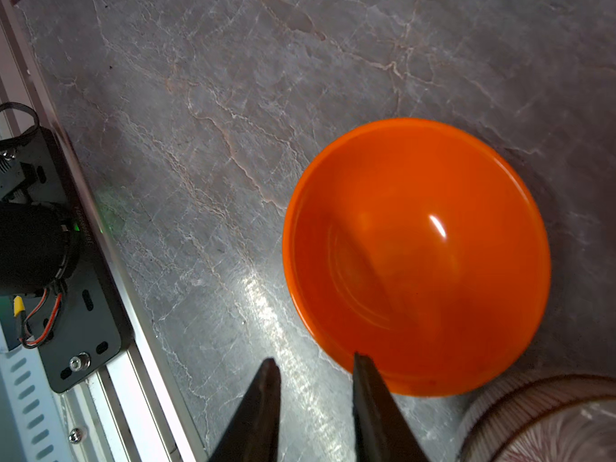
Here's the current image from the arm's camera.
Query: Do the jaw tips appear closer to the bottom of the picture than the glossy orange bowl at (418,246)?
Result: yes
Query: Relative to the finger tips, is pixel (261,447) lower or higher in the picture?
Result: lower
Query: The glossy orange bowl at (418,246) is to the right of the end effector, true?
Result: yes
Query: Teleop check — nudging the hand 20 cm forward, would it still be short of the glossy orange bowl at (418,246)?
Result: no
